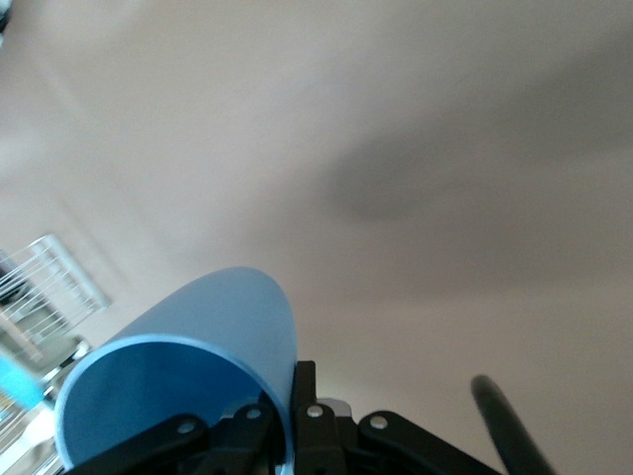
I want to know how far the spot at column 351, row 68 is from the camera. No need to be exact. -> About 335 millimetres
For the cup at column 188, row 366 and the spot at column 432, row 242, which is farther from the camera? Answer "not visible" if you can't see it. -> The spot at column 432, row 242
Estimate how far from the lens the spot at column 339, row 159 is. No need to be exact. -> About 393 millimetres
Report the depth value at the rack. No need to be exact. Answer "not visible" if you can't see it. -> About 1086 millimetres
